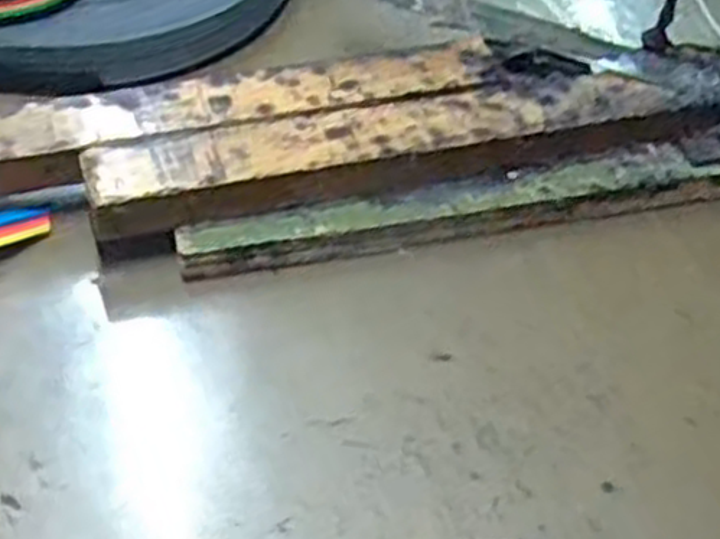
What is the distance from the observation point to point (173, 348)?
0.440 metres

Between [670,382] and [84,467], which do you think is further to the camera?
[670,382]

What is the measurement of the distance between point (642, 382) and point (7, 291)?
0.283 metres

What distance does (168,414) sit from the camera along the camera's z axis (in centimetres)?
42.0

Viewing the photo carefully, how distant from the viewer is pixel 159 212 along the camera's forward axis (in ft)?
1.476

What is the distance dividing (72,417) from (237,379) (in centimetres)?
6.8

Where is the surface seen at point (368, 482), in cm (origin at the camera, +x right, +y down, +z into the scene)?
(0.3, 8.4, 40.6)

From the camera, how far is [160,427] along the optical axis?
415mm

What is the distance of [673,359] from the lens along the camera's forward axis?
0.458 m

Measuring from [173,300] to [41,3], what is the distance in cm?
23.0

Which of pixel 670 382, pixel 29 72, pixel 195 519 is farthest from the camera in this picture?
pixel 29 72

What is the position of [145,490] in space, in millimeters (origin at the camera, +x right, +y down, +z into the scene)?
(-83, 85, 398)

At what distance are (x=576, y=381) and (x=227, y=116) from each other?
7.92 inches

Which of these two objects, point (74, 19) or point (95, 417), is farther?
point (74, 19)

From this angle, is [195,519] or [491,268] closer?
[195,519]

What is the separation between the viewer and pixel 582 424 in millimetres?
433

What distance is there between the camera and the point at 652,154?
525 millimetres

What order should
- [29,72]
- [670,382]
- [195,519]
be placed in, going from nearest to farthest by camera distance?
[195,519] → [670,382] → [29,72]

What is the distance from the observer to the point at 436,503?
40.1cm

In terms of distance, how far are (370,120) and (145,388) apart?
165 millimetres

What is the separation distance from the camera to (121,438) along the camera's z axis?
0.412 meters

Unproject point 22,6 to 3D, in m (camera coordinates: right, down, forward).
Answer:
(-0.192, -0.149, 0.578)

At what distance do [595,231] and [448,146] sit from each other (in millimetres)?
87
